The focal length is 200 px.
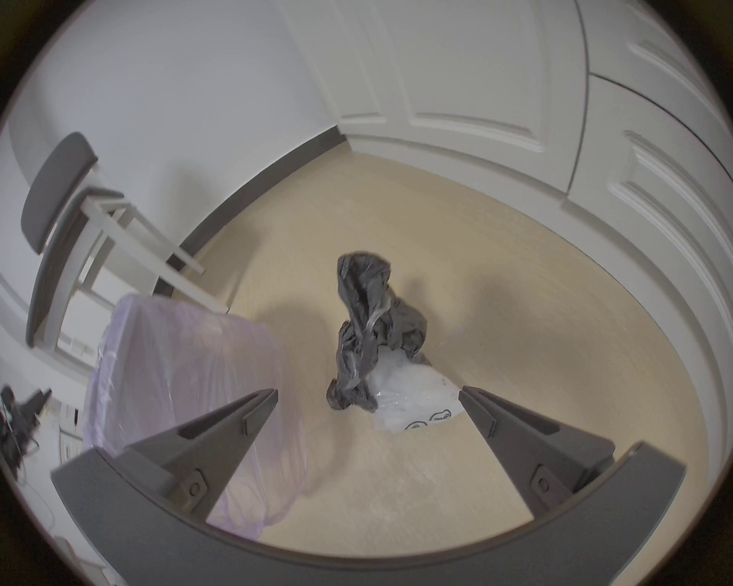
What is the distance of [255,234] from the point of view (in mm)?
613

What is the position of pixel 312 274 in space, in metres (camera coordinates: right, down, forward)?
(-0.110, -0.039, 0.398)

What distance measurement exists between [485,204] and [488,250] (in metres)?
0.13

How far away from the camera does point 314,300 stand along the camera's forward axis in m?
0.36

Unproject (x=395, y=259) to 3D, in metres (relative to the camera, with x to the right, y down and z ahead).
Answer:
(0.052, -0.060, 0.344)

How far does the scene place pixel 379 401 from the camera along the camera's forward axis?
0.17 metres

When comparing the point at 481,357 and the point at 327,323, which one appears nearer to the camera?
the point at 481,357

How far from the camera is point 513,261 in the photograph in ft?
0.87

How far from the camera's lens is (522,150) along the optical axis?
207 mm

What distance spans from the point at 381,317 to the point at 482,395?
7.4 cm

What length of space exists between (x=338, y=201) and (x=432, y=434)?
55.5 centimetres

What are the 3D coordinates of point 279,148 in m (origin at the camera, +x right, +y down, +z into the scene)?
(-0.397, -0.662, 0.735)

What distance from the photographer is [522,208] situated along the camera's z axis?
28.9cm

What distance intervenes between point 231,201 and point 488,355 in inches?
43.03

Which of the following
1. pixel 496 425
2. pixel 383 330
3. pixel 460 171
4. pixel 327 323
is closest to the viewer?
pixel 496 425

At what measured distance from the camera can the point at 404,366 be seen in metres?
0.17

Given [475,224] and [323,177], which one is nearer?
[475,224]

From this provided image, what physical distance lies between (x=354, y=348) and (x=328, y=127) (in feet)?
3.46

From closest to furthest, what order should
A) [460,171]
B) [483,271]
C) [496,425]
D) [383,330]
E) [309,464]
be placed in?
[496,425], [383,330], [309,464], [483,271], [460,171]

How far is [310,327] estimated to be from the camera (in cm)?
33.0

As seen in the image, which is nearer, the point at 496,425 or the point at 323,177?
the point at 496,425

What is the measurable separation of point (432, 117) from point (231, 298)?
635mm

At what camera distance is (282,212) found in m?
0.62
